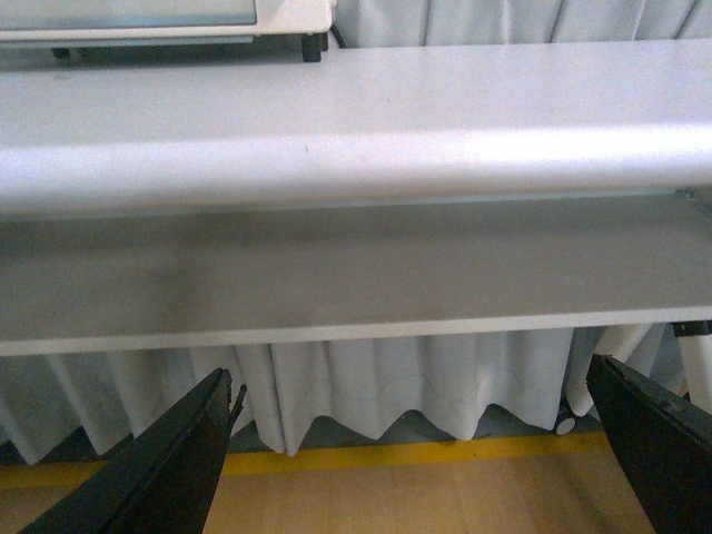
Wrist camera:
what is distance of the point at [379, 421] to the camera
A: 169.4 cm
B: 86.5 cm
B
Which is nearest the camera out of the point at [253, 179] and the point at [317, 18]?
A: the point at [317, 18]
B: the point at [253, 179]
B
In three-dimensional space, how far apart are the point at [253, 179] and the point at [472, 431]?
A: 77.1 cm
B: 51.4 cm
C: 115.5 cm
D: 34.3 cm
A
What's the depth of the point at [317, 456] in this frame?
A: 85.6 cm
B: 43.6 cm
A
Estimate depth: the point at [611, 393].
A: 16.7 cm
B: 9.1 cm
B
